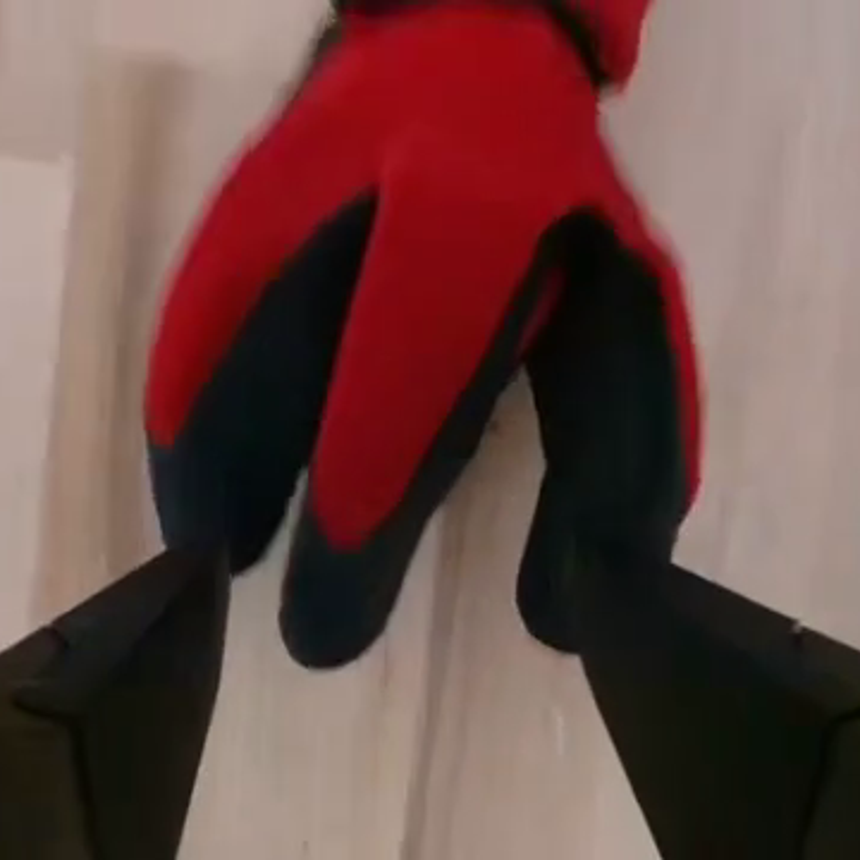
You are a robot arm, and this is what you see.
Prompt: For alignment with the red glove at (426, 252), how should the TCP move across and up or down in its own frame, in cm? Answer in a sentence.
Response: To face the red glove head-on, the hand should translate 0 cm right and 4 cm up.

Prompt: What's the z-distance of the red glove from the camera, in cm? Answer in a sentence.
Response: From the viewpoint of this photo, the red glove is 12 cm away.

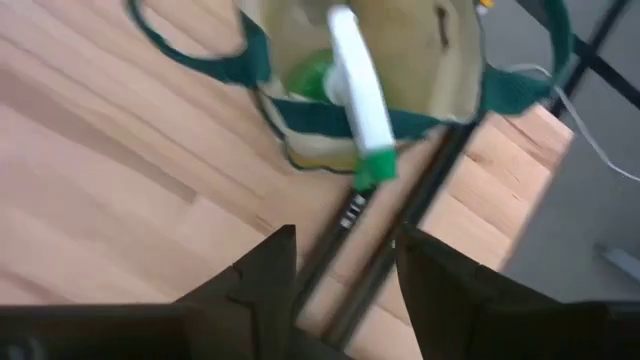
Prompt: For alignment with the bag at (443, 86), how should the TCP move across and up or down in its own frame, in cm? Answer in a sentence.
Response: To face the bag head-on, the hand should translate 7 cm right and 4 cm up.

Prompt: What's the z-distance of the bag from the camera, in cm? Answer in a sentence.
Response: From the viewpoint of this photo, the bag is 21 cm away.

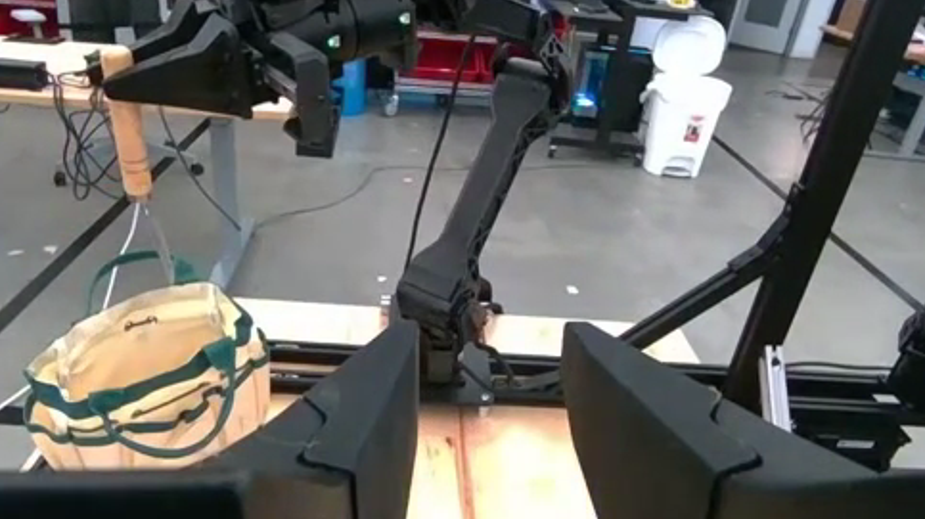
Prompt: For alignment with the wooden handle, how should the TCP move across and up or down in its own frame, in cm? Answer in a sentence.
Response: To face the wooden handle head-on, the hand should translate 19 cm left and 4 cm up.

Prompt: What's the z-distance of the wooden handle from the camera, in cm? Answer in a sentence.
Response: From the viewpoint of this photo, the wooden handle is 35 cm away.

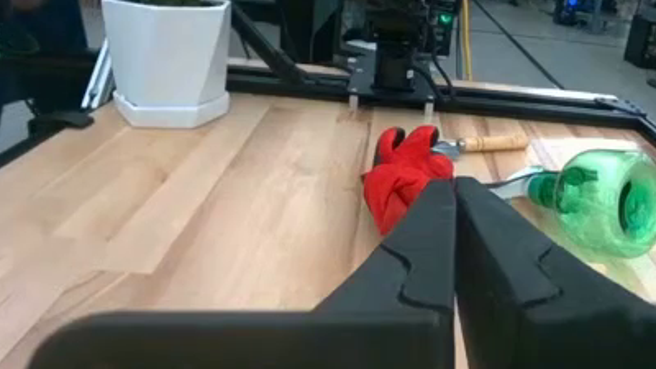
Prompt: What's the z-distance of the translucent green vessel from the camera, in cm? Answer in a sentence.
Response: From the viewpoint of this photo, the translucent green vessel is 42 cm away.

